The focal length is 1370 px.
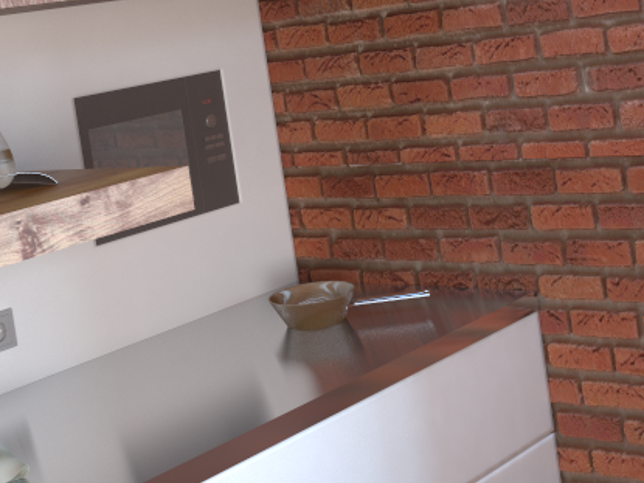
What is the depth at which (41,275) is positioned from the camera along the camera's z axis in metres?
2.94

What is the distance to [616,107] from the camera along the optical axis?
283 cm

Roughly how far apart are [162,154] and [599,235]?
1017mm

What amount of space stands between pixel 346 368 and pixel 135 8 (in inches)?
39.7

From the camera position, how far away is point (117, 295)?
3093 millimetres

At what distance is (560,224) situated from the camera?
298 centimetres

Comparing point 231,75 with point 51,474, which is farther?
point 231,75

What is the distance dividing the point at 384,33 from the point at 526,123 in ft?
1.42

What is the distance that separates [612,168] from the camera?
287 cm

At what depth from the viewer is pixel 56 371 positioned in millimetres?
2976

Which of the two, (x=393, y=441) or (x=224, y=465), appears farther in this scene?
(x=393, y=441)

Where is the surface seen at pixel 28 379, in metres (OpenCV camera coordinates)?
(-0.61, 0.28, 2.92)

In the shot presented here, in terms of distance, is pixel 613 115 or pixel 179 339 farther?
pixel 179 339

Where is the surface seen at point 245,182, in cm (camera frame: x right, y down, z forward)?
(-19, -15, 339)

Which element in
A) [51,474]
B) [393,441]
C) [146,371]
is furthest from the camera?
[146,371]

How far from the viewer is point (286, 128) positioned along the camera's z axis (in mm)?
3450

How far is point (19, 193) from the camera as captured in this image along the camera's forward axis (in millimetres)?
2310

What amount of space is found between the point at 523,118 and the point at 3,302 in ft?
3.84

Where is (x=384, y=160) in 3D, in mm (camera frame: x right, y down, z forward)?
(148, -194, 3262)

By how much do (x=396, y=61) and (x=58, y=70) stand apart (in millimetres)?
779

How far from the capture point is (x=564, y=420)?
3.10 meters

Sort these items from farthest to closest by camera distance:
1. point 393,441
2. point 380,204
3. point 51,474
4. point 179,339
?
point 380,204
point 179,339
point 393,441
point 51,474

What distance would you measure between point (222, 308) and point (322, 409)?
85cm
